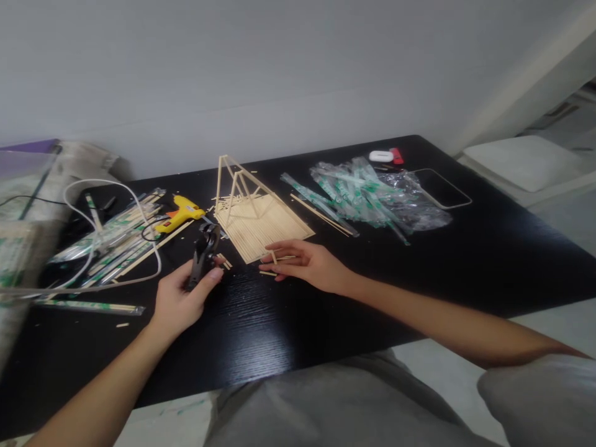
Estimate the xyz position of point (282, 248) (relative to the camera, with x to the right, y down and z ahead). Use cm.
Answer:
(-2.7, 5.6, 32.8)

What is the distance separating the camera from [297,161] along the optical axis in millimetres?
537

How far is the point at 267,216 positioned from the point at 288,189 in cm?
15.3

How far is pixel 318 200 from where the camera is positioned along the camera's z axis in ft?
1.52

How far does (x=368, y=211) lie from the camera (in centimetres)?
44.8

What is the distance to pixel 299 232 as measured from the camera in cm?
40.8

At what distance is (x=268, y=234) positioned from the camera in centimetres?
40.5

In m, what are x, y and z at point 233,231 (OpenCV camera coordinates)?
(-0.136, 0.023, 0.405)

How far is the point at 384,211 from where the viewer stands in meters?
0.44

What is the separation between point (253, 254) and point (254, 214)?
0.384 feet

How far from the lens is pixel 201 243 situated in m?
0.23

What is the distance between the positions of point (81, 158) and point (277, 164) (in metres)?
0.56

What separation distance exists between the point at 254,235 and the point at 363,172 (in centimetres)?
33.3

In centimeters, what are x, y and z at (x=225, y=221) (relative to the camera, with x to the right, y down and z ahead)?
(-15.9, -0.5, 41.9)

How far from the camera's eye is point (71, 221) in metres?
0.40

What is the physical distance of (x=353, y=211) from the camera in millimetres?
440
